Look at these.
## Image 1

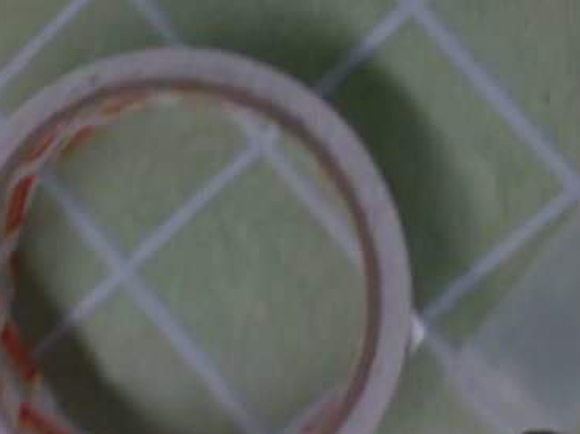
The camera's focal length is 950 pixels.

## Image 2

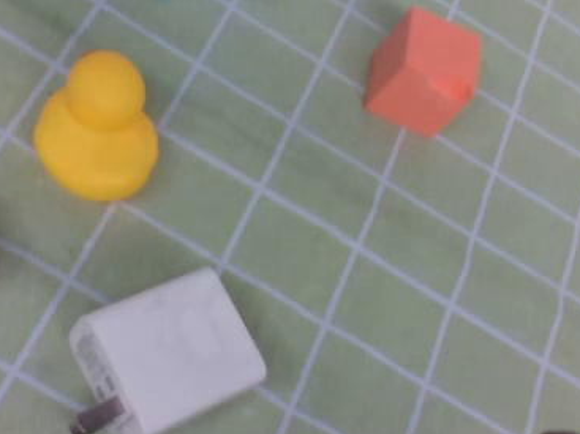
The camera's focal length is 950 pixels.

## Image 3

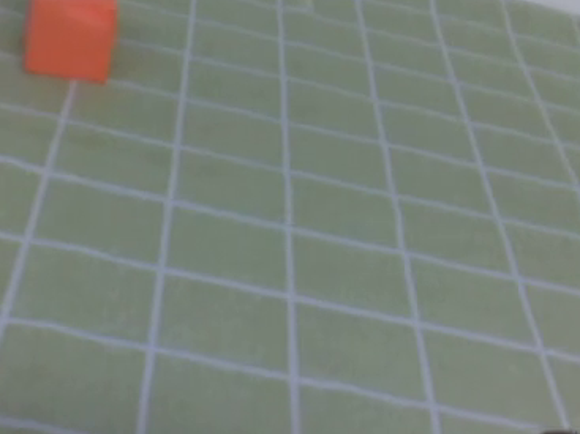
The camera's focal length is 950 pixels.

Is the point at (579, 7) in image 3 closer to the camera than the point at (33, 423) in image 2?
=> No
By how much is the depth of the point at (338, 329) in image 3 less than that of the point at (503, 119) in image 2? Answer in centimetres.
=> 13.5 centimeters
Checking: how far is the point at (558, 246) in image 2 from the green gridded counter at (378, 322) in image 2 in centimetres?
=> Roughly 11.3 centimeters
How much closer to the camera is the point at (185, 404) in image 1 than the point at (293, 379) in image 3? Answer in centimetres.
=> 11.1 centimeters
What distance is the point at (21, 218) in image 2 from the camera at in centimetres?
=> Roughly 34.4 centimeters
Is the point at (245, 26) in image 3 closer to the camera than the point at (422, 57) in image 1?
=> No
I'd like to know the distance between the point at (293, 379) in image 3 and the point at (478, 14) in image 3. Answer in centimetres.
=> Roughly 36.0 centimeters
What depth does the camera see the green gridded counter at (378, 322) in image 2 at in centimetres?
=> Roughly 39.5 centimeters
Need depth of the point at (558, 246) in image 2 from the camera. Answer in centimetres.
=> Roughly 45.9 centimeters
